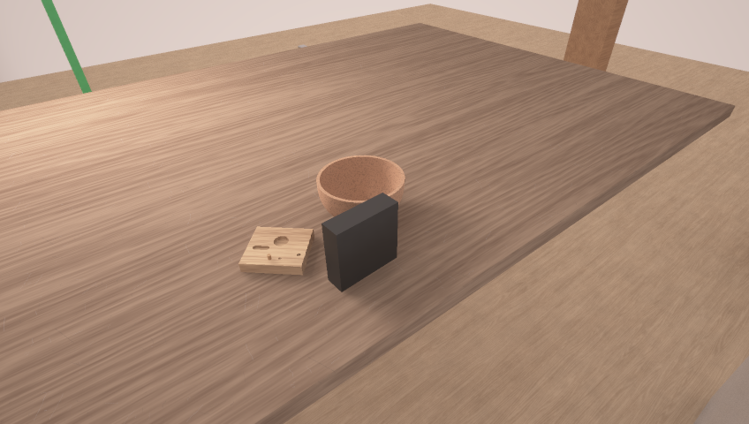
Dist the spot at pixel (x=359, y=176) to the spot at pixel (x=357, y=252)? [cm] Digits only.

20.2

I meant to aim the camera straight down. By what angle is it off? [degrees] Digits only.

53

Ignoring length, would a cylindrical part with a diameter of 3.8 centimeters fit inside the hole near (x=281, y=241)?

No.

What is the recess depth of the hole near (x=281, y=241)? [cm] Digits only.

0.6

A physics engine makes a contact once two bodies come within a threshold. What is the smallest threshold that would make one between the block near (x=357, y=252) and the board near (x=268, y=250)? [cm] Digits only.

3.5

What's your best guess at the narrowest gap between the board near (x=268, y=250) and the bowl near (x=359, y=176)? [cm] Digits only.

3.3

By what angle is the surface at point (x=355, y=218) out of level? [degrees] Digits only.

1

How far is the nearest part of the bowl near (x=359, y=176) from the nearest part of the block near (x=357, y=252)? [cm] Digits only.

2.0

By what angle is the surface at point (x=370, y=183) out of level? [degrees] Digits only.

57

